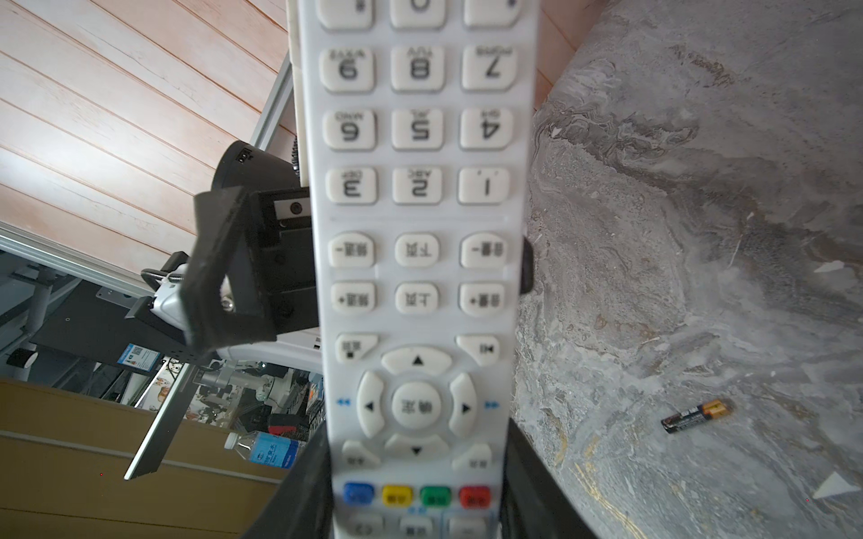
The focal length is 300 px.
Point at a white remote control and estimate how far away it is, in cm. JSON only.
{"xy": [415, 90], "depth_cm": 6.1}
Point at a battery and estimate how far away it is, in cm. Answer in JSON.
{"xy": [708, 410], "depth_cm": 22.3}
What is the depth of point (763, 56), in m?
0.298
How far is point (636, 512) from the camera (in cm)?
23.9
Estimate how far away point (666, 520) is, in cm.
22.3
